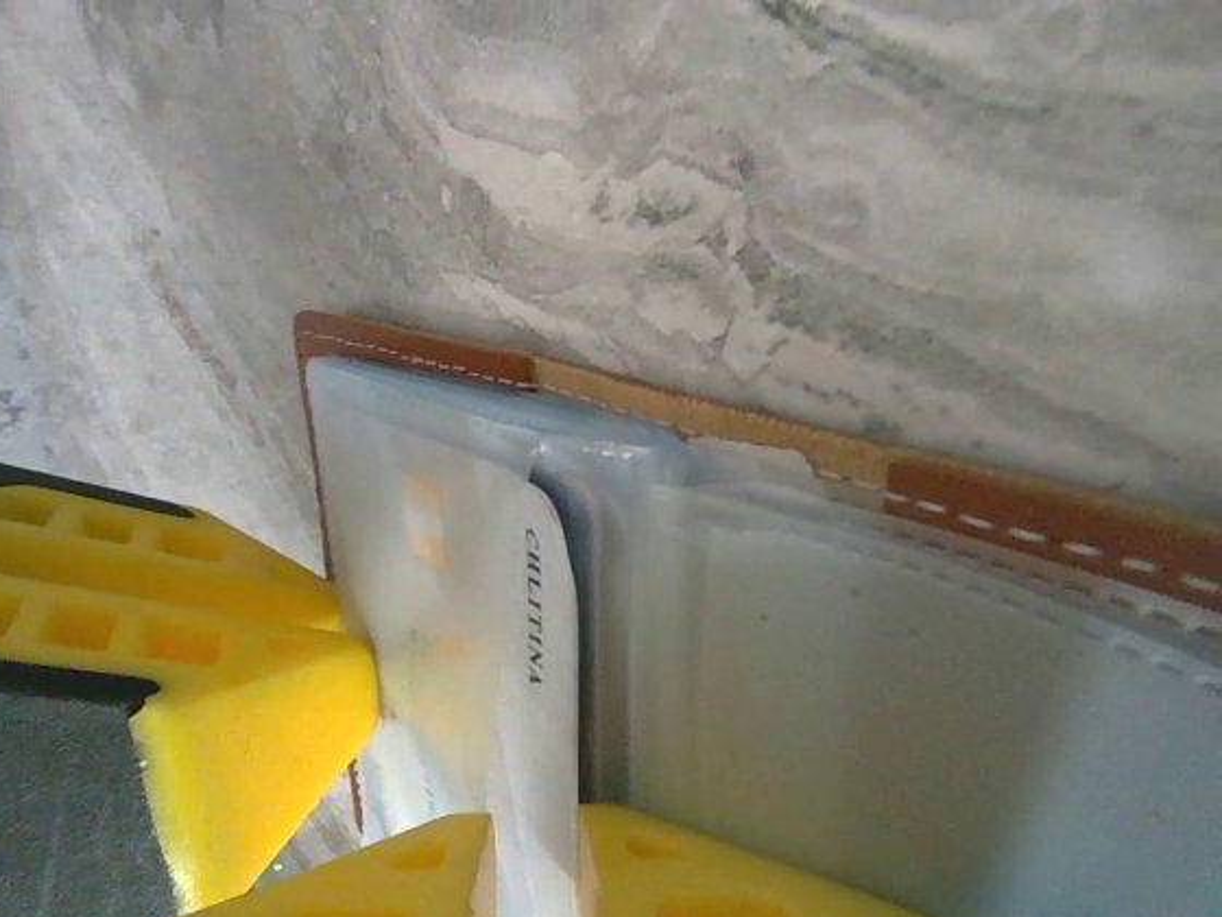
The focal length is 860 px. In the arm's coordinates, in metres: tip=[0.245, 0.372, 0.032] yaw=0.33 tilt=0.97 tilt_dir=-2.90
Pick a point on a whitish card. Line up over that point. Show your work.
Whitish card: pixel (483, 658)
Spot straight below the gripper: (550, 840)
Offset right in the picture ≈ -0.013 m
Offset up in the picture ≈ 0.017 m
Picture right, in the arm's axes = (cos(yaw), sin(yaw)) = (cos(0.33), sin(0.33)) = (0.946, 0.324)
Picture up, in the arm's axes = (-sin(yaw), cos(yaw)) = (-0.324, 0.946)
Move = offset right · picture right + offset up · picture up = -0.013 · (0.946, 0.324) + 0.017 · (-0.324, 0.946) = (-0.018, 0.012) m
Target = tip + move = (0.245, 0.372) + (-0.018, 0.012) = (0.227, 0.384) m
Distance to move = √((-0.018)² + 0.012²) = 0.022 m
Lined up before moving (within 0.02 m)? 0.022 ≥ 0.02, so no
